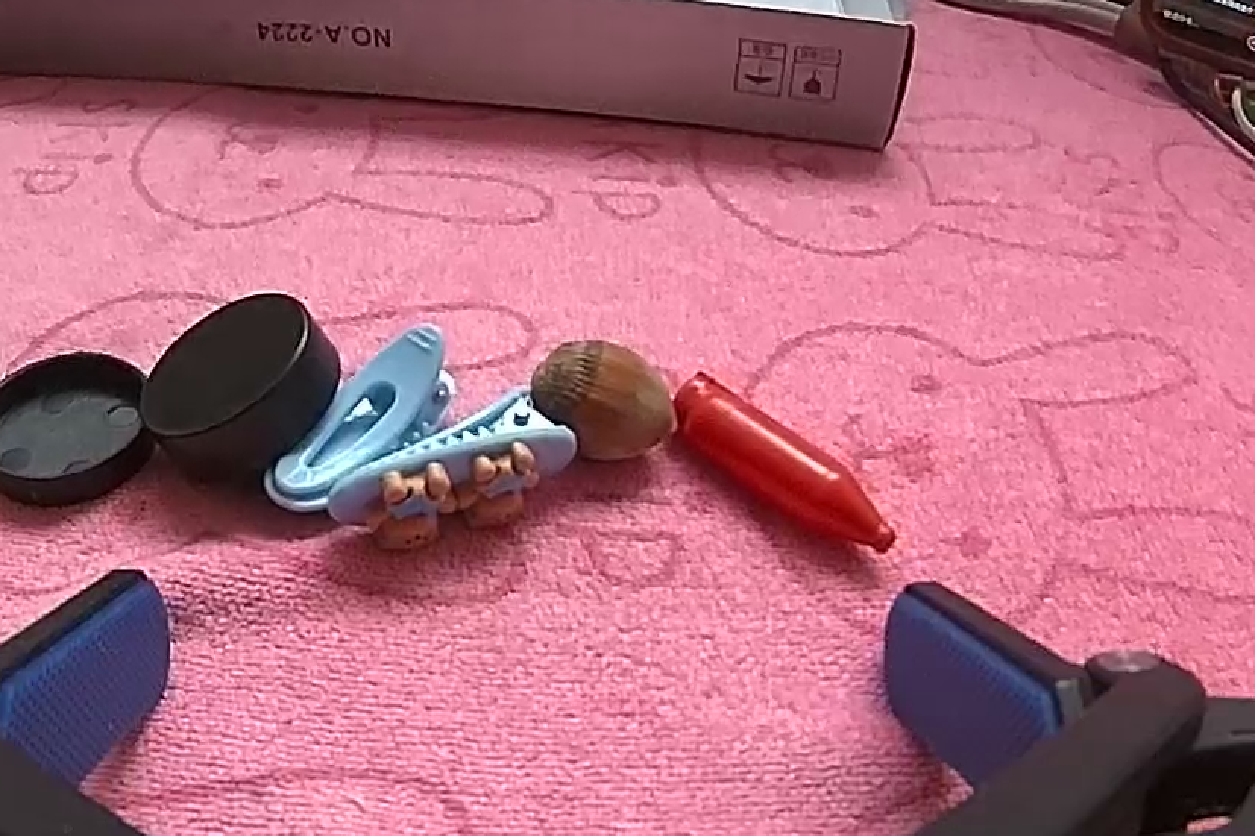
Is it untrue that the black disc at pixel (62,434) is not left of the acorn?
yes

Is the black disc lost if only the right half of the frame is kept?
yes

